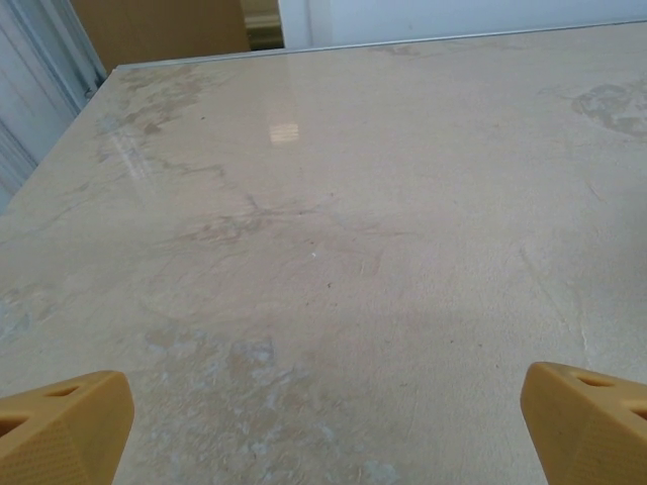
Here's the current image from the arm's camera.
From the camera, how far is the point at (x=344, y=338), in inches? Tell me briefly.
The z-distance from the camera to the point at (x=344, y=338) is 7.9 in.

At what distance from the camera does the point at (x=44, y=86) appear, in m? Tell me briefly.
From the lens, the point at (x=44, y=86) is about 0.440 m away.

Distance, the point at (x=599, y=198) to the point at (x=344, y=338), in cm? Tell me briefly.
The 3D distance between the point at (x=599, y=198) and the point at (x=344, y=338) comes to 18.6 cm.

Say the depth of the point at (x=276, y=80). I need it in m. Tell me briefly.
The camera sees the point at (x=276, y=80) at a depth of 0.391 m.

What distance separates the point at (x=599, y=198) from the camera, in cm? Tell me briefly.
From where the picture was taken, the point at (x=599, y=198) is about 24.7 cm away.

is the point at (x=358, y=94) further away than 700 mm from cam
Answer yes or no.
No

